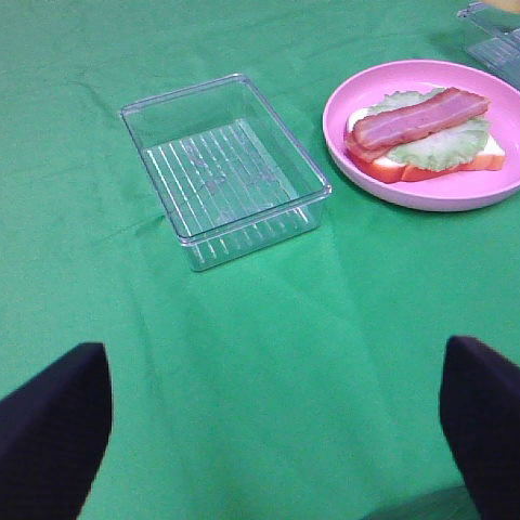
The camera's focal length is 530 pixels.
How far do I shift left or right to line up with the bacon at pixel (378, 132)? 10.3cm right, approximately.
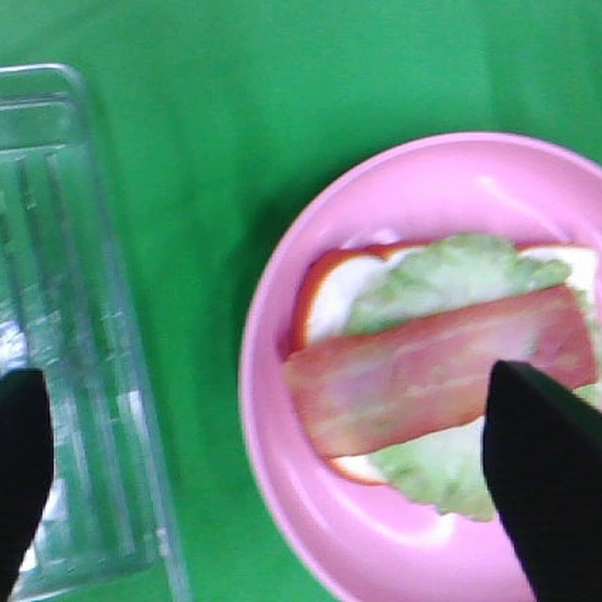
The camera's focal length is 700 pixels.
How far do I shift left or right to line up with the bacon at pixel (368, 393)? 4.0cm right, approximately.
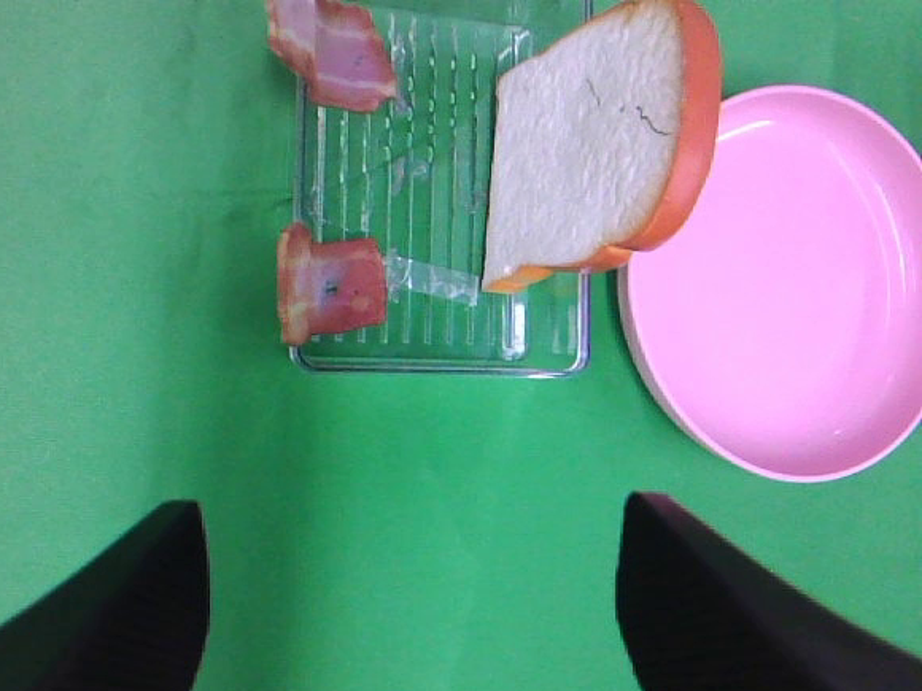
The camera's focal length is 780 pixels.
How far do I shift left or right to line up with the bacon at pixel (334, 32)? 3.1cm left, approximately.
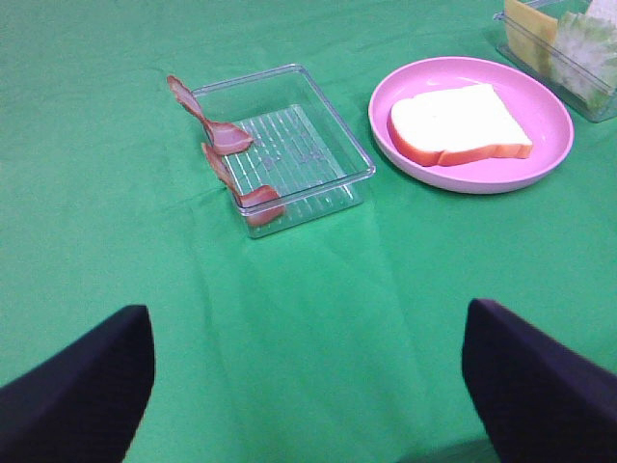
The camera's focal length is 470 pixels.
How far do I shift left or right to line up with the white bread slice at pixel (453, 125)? 16.1cm right, approximately.
